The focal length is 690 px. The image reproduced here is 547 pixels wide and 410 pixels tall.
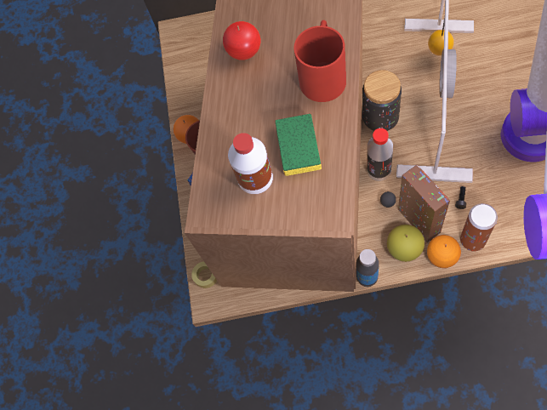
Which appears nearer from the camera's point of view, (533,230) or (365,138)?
(533,230)

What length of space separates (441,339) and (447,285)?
0.594 ft

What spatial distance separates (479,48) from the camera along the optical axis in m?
1.56

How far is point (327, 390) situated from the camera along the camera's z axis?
84.11 inches

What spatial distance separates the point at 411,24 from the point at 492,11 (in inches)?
7.79

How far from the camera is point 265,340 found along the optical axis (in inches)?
87.46

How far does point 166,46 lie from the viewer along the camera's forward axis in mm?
1671

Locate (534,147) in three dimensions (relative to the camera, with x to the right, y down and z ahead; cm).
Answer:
(54.8, -12.0, 141.5)

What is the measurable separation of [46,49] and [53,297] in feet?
3.40

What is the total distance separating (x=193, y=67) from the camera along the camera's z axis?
1.64 m

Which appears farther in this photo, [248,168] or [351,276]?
[351,276]

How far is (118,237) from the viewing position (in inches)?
95.54

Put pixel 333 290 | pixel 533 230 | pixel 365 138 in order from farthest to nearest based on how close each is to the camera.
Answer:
pixel 365 138 > pixel 333 290 > pixel 533 230

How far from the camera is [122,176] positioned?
8.268 ft

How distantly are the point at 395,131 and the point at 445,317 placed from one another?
2.940ft

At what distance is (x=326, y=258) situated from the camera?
1192 mm

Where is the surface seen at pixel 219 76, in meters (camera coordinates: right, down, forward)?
(-0.098, -0.232, 1.238)
